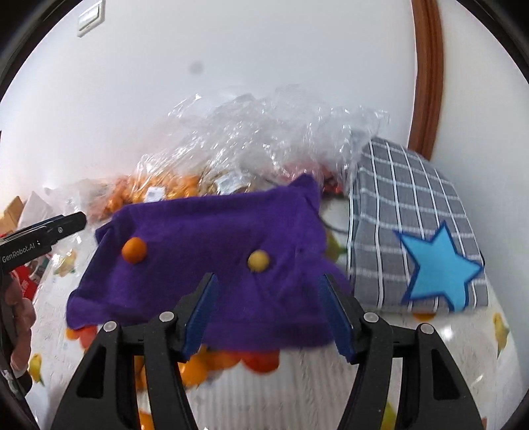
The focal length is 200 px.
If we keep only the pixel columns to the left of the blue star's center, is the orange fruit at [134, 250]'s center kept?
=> yes
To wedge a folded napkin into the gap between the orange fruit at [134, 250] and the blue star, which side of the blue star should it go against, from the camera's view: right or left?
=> left
